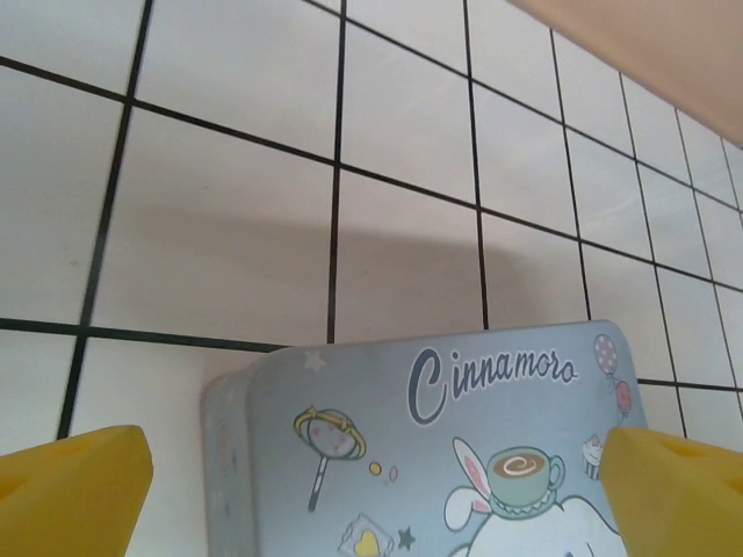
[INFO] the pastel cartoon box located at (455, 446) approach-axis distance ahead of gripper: 3.7cm
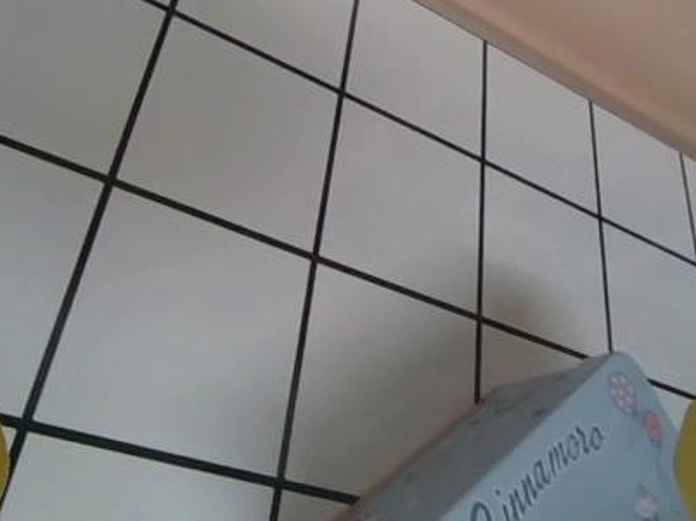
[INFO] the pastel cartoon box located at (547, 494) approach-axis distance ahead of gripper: 9.7cm
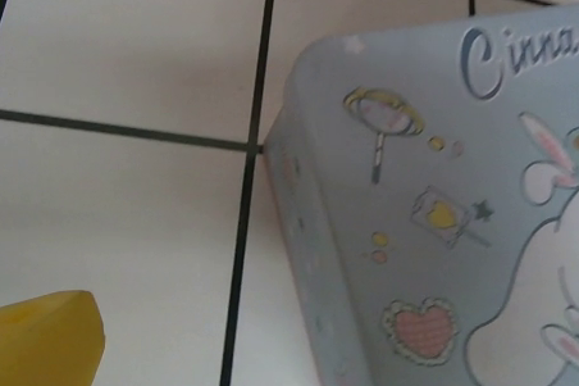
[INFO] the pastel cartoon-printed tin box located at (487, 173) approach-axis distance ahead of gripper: 5.0cm
